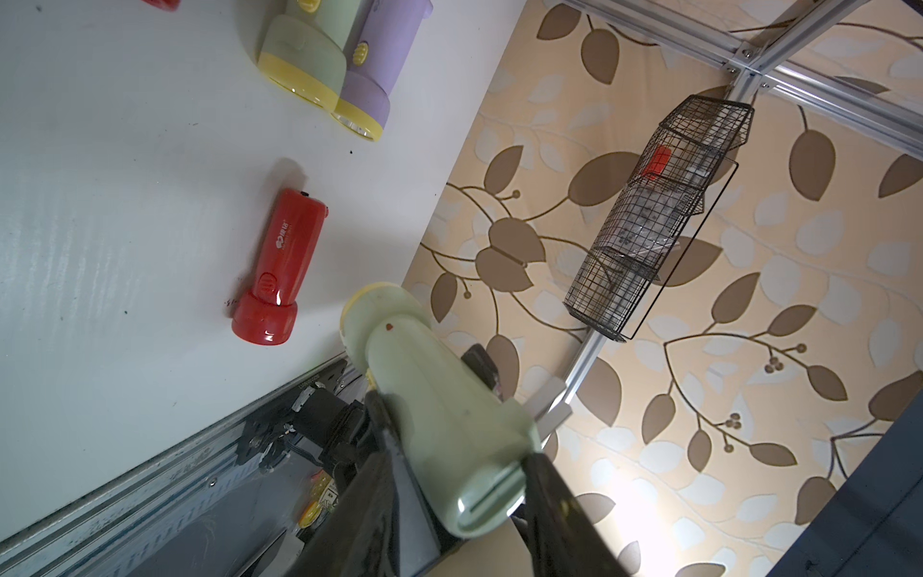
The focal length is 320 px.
| the red flashlight located at 267,309 forward distance from tips along the approach axis | 16.6 cm |
| the red flashlight located at 267,309 L/R of the fingertips | left |
| the purple flashlight located at 376,61 left or right of hand | left |
| TCP to the purple flashlight located at 376,61 along tool axis | 23.5 cm |
| Wrist-cam up/down from the gripper axis toward the purple flashlight located at 376,61 | up |
